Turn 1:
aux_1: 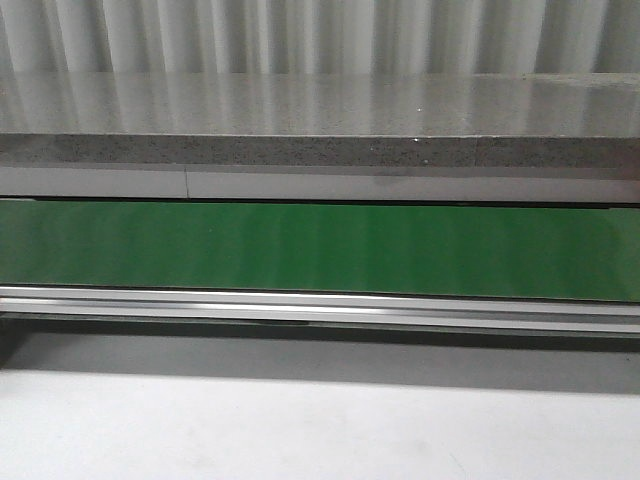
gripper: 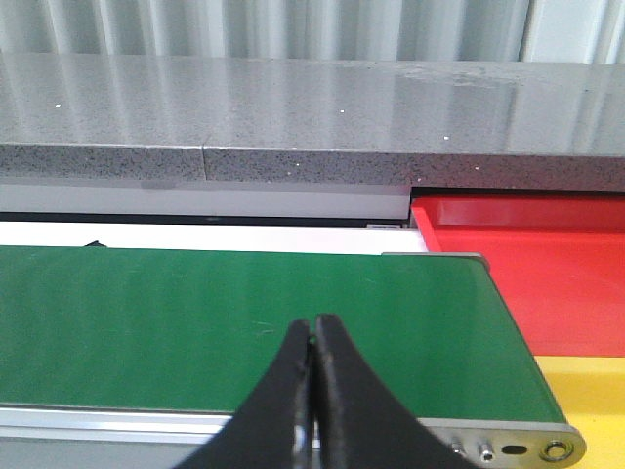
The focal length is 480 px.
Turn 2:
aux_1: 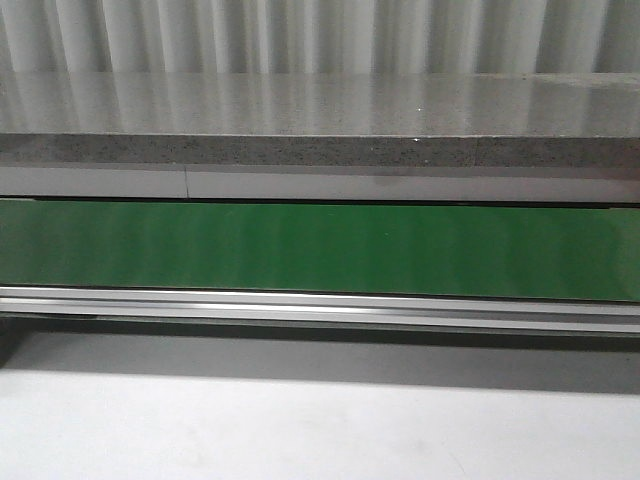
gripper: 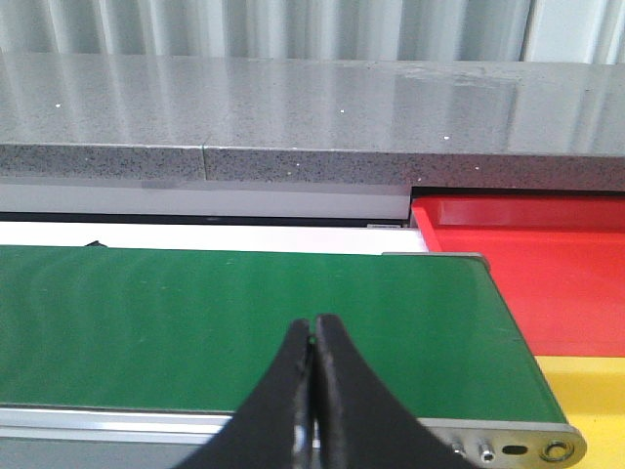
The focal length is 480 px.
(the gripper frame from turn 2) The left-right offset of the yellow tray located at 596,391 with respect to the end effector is 18 centimeters to the right.
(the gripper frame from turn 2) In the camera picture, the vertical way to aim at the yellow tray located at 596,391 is down.
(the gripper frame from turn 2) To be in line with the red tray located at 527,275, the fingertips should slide 20 centimeters to the right.
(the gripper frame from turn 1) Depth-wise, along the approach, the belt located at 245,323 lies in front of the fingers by 15 centimeters.
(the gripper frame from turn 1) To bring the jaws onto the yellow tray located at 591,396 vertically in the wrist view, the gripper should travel 14 centimeters down.
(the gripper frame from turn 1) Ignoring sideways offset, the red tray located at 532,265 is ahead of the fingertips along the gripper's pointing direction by 34 centimeters.
